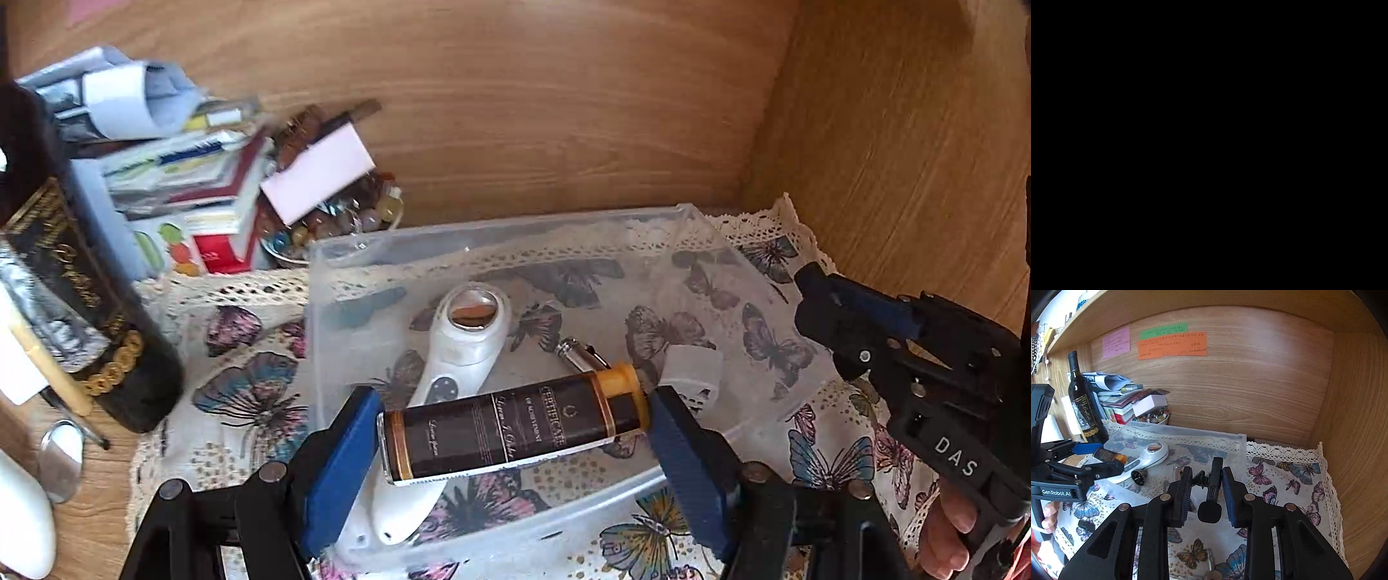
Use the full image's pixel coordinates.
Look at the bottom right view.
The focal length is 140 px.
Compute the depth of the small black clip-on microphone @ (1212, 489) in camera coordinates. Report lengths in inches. 4.5
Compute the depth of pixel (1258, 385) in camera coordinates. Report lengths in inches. 11.6
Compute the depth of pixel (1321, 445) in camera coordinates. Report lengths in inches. 8.9
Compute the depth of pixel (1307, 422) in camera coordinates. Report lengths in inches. 11.7
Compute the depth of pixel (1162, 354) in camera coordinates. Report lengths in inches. 11.8
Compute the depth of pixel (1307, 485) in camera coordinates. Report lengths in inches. 8.7
